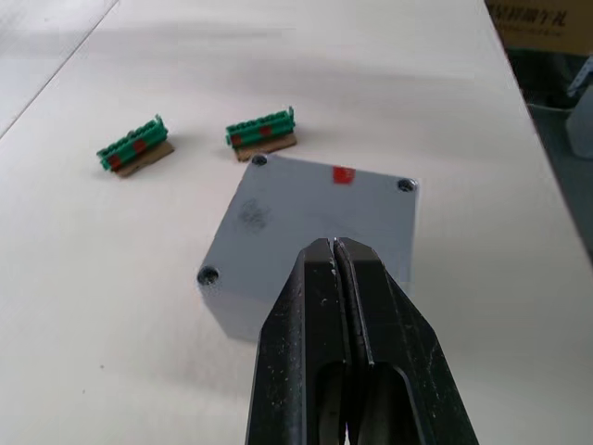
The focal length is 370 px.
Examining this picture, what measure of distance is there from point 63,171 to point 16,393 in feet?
0.47

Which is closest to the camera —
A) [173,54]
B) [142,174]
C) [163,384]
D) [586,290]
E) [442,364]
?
[442,364]

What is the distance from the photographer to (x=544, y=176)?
237mm

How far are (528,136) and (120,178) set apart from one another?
0.29 metres

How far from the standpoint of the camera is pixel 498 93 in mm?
287

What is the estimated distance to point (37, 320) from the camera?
18.5 centimetres

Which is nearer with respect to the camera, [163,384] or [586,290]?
[163,384]

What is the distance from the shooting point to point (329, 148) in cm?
25.3

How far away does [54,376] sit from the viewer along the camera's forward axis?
6.64 inches

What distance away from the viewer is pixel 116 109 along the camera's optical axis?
282 mm

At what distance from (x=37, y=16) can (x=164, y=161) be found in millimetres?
278

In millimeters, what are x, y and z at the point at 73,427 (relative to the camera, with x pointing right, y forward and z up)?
(-98, 156, -90)

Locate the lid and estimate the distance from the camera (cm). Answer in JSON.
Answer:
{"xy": [320, 218], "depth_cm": 15.0}

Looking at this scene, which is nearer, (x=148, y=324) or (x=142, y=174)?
(x=148, y=324)

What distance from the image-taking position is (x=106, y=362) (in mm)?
172

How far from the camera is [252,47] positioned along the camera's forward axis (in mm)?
327

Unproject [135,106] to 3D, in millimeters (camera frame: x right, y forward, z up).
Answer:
(-127, 284, 90)

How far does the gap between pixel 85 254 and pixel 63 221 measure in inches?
1.29
